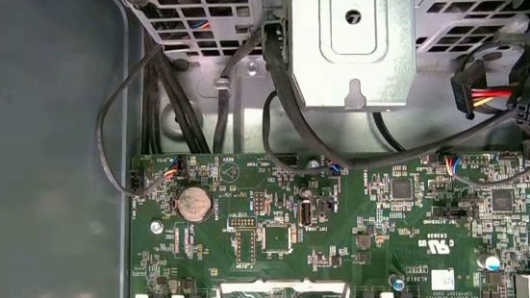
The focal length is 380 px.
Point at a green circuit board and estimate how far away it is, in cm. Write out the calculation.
Location: (366, 230)
Endpoints: (131, 271), (513, 277)
Span in pixels = √((513 − 131)² + (277 − 271)²) = 382 px
True span ≈ 22.4 cm
Distance = focal length × true span ÷ span in pixels = 380 × 22.4 ÷ 382 = 22.3 cm
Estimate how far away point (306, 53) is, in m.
0.148
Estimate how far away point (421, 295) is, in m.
0.220
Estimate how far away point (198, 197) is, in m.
0.223
